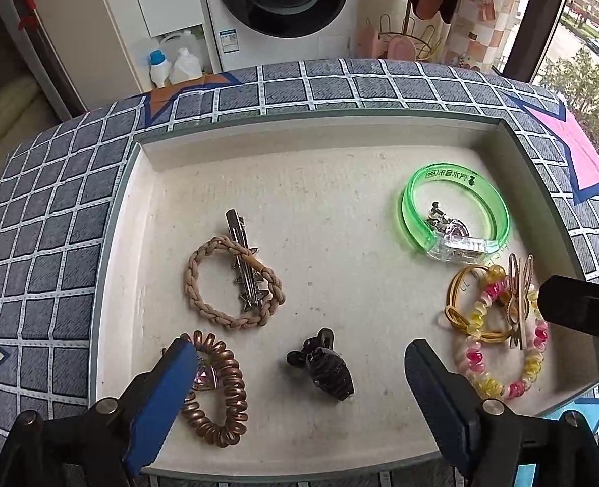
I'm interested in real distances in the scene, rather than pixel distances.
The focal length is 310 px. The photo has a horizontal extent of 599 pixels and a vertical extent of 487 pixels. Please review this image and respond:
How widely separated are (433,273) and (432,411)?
107 mm

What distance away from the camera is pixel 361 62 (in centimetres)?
28.2

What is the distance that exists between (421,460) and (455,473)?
0.051 m

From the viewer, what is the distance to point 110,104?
0.284m

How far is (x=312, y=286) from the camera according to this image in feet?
0.565

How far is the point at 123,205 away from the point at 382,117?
186 millimetres

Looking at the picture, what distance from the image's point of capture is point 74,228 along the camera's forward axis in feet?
0.679

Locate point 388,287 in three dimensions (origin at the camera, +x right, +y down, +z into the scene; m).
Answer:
(0.050, 0.024, 0.170)

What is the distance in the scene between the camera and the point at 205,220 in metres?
0.198

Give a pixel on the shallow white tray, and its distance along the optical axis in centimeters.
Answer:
[120, 237], 17.1 centimeters

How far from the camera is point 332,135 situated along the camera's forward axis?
0.214 meters

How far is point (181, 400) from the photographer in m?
0.088

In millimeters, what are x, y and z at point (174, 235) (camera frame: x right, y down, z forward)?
(-82, -6, 194)

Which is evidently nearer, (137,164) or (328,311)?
(328,311)

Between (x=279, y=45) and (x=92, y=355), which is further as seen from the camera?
(x=279, y=45)

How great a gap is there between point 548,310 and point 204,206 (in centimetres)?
20.4

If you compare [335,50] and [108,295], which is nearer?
[108,295]

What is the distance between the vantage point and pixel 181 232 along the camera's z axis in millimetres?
195
